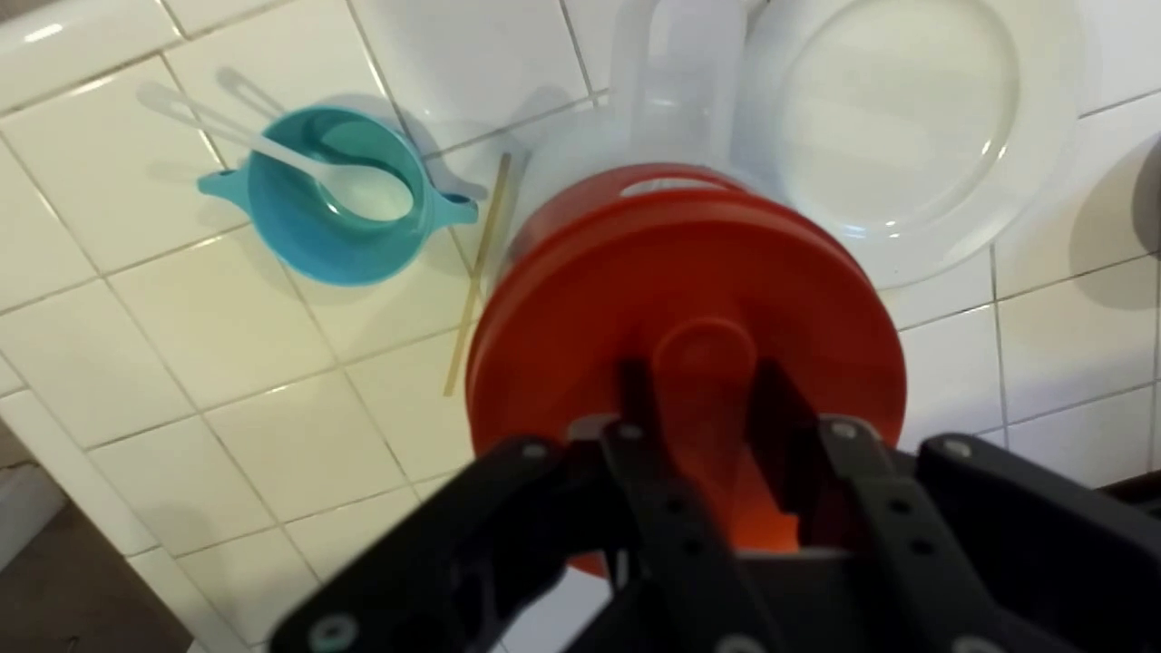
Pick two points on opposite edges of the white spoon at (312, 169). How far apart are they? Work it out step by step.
Physical size ≈ 16.3 cm
Edge pixels: (143, 104), (411, 208)
Size in pixels = √((411 − 143)² + (208 − 104)²) = 287 px
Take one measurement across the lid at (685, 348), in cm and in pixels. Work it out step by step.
Physical size ≈ 11.2 cm
Edge pixels: (501, 282), (900, 427)
Size in pixels = √((900 − 501)² + (427 − 282)²) = 425 px
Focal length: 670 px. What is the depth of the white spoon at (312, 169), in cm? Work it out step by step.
Distance = focal length × physical size ÷ size in pixels = 670 × 16.3 ÷ 287 = 38.1 cm
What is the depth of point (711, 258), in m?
0.156
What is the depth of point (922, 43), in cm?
38.3
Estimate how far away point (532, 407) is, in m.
0.167
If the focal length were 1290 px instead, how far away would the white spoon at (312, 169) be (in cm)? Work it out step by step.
Distance = focal length × physical size ÷ size in pixels = 1290 × 16.3 ÷ 287 = 73.3 cm
